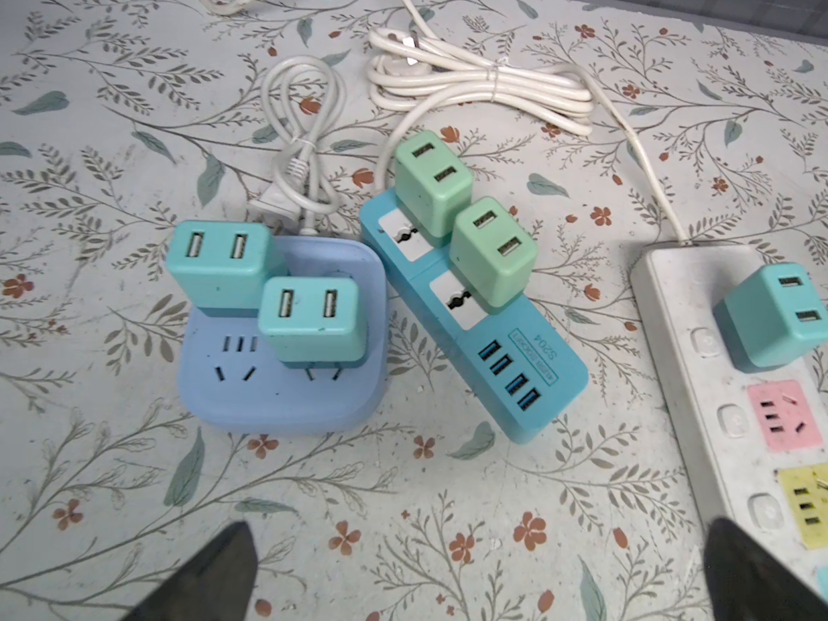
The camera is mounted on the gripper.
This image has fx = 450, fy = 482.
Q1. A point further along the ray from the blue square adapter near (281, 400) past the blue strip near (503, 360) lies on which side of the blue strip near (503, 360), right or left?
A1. right

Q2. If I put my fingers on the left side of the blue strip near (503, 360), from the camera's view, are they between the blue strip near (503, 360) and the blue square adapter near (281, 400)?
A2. yes

